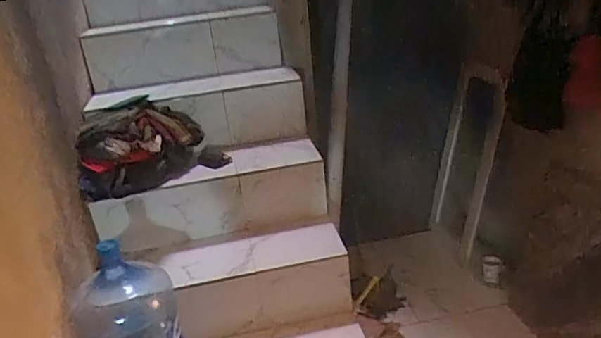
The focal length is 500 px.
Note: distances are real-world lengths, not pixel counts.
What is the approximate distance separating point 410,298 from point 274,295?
73.5 cm

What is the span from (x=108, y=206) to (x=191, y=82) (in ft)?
1.934

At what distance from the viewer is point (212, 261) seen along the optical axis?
170.1cm

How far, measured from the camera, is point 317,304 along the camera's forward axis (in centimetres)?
173.4

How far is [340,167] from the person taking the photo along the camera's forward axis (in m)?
2.014

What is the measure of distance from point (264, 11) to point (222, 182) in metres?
0.743

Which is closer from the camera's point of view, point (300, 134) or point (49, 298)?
point (49, 298)

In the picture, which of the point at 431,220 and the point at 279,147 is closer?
the point at 279,147

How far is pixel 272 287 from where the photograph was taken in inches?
64.61

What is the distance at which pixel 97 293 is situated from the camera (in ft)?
4.341

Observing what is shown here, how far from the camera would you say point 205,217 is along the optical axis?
6.086ft

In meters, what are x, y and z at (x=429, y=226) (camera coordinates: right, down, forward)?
(0.636, 0.283, 2.458)

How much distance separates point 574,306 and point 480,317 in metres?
0.478

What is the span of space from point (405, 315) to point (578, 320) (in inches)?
24.72

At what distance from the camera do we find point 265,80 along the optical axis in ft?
6.208

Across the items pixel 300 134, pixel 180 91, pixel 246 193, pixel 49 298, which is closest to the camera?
pixel 49 298

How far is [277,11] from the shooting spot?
6.211 ft

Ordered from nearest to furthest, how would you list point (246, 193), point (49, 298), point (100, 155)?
1. point (49, 298)
2. point (100, 155)
3. point (246, 193)

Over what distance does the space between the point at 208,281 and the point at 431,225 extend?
1230mm

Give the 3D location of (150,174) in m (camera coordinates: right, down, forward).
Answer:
(-0.509, 0.018, 1.690)

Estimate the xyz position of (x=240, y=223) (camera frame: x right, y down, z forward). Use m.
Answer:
(-0.232, 0.211, 1.925)

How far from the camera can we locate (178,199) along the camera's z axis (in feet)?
5.802
